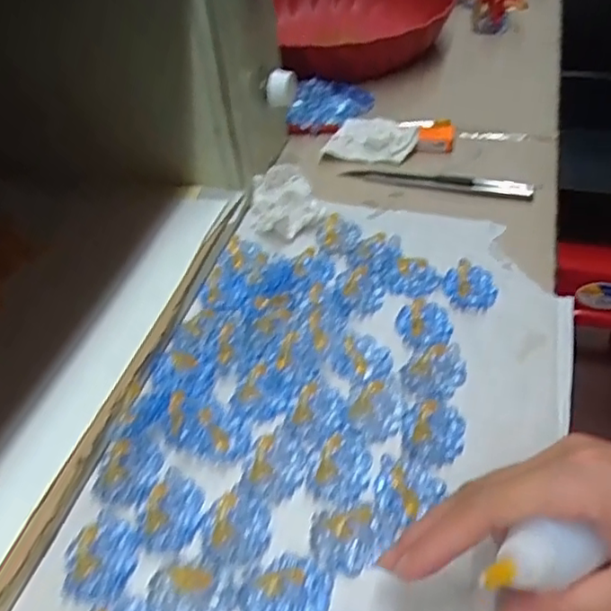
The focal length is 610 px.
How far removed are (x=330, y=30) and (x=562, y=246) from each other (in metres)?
0.39

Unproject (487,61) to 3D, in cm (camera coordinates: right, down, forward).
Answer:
(19.9, -26.7, 66.6)

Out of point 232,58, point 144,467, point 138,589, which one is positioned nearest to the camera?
point 138,589

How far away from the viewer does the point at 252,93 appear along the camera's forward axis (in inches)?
17.50

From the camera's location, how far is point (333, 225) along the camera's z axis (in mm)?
425

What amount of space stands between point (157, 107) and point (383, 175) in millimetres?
173

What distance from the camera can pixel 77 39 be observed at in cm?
40.2

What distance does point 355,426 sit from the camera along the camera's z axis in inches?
12.15

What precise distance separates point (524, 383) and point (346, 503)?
0.12m

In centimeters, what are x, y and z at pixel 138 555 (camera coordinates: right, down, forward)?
(-7.5, 11.2, 27.3)

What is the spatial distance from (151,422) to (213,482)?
1.82 inches

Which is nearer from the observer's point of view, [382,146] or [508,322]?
[508,322]

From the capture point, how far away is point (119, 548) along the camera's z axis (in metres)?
0.28

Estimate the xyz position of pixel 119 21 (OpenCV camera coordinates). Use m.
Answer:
(-0.117, -0.179, 0.383)

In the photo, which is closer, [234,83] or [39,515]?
[39,515]

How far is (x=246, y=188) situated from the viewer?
1.451 feet

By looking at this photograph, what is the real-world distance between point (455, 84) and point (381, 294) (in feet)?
1.40

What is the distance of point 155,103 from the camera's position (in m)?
0.41

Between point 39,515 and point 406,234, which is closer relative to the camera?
point 39,515

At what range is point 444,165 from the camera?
46.7 cm

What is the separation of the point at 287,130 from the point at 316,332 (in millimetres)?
242

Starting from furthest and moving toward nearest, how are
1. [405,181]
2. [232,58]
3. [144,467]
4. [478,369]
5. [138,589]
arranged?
1. [405,181]
2. [232,58]
3. [478,369]
4. [144,467]
5. [138,589]

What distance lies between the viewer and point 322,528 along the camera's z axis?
270mm
